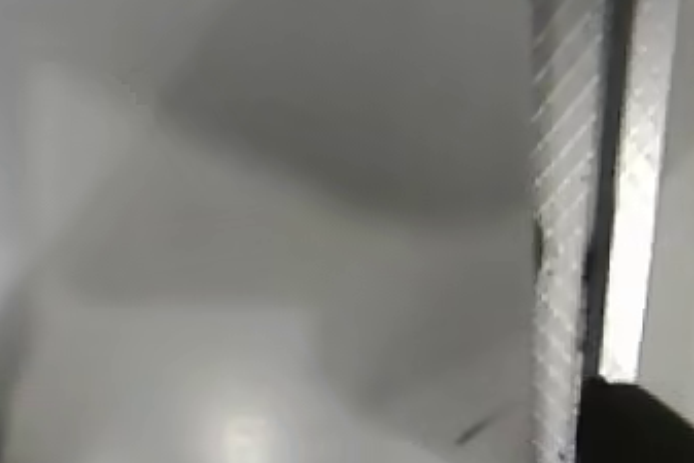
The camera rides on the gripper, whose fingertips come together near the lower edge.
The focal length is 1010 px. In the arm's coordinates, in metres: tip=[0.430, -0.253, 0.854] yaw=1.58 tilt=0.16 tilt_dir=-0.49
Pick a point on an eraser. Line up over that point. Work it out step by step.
Eraser: pixel (225, 153)
Going straight down, the gripper lands at: (281, 449)
Offset right in the image ~ -0.007 m
Offset up in the image ~ 0.040 m
Image right, in the arm's axes = (cos(yaw), sin(yaw)) = (cos(1.58), sin(1.58)) = (-0.009, 1.000)
Image up, in the arm's axes = (-sin(yaw), cos(yaw)) = (-1.000, -0.009)
Move = offset right * image right + offset up * image up = -0.007 * (-0.009, 1.000) + 0.040 * (-1.000, -0.009) = (-0.040, -0.007) m
Target = tip + move = (0.430, -0.253) + (-0.040, -0.007) = (0.390, -0.260) m
Distance to move = sqrt((-0.040)**2 + (-0.007)**2) = 0.041 m
Lined up already (within 0.02 m)? 0.041 >= 0.02, so no
